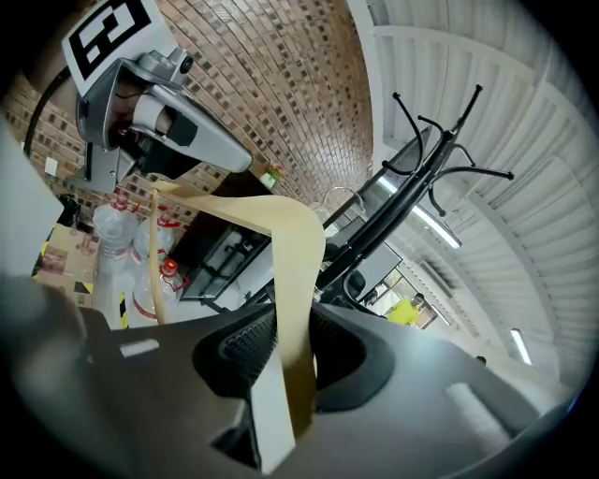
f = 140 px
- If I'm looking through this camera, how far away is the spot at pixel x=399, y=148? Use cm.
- Approx. 141.9 cm
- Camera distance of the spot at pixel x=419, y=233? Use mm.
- Approx. 2226 mm
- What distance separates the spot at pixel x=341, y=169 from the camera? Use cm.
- Approx. 144.4 cm
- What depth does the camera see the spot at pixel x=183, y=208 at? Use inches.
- Approx. 30.4 in
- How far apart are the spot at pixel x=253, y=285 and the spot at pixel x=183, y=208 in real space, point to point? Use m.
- Approx. 0.952 m
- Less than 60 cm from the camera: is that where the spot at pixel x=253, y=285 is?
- No
